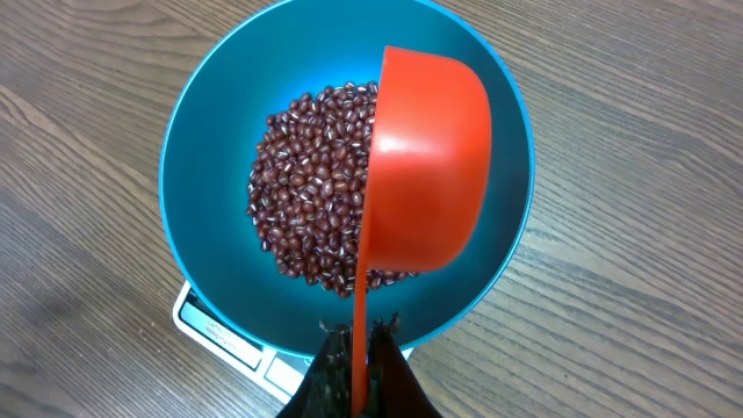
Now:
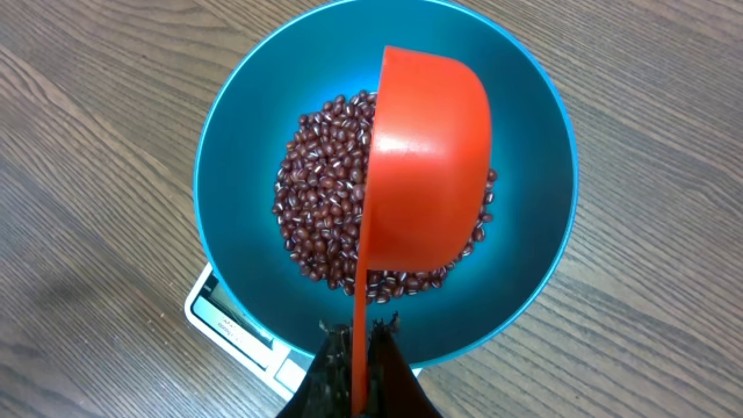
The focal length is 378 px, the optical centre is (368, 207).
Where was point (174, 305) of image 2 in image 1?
[164, 314]
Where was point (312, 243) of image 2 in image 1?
[287, 241]
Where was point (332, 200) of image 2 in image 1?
[303, 197]
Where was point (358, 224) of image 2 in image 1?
[329, 219]
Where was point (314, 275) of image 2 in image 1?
[291, 273]
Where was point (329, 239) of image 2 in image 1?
[303, 236]
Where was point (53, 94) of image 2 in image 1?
[33, 115]
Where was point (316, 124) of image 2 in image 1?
[283, 124]
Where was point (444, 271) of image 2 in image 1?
hidden
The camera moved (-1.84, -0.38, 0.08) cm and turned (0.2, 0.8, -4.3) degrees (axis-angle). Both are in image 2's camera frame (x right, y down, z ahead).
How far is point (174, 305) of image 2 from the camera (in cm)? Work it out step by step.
Match in image 1: (164, 314)
Lens distortion: small
Without the rotation = (164, 314) rotated by (-0.2, -0.8, 4.3) degrees = (149, 300)
Shift in x = 149 − 174 = -25 px
Pixels from centre = 149 − 368 = -219 px
Depth = (focal length × move right − pixels from centre × move ahead) ÷ shift = (378 × (-1.84) − (-219) × 0.08) ÷ (-25) = (-695.52 − (-17.52)) ÷ (-25) = -678 ÷ (-25) = 27.1 cm
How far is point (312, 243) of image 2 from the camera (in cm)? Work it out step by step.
Match in image 1: (287, 241)
Lens distortion: small
Without the rotation = (287, 241) rotated by (-0.2, -0.8, 4.3) degrees = (279, 236)
Shift in x = 279 − 312 = -33 px
Pixels from centre = 279 − 368 = -89 px
Depth = (focal length × move right − pixels from centre × move ahead) ÷ shift = (378 × (-1.84) − (-89) × 0.08) ÷ (-33) = (-695.52 − (-7.12)) ÷ (-33) = -688.4 ÷ (-33) = 20.9 cm
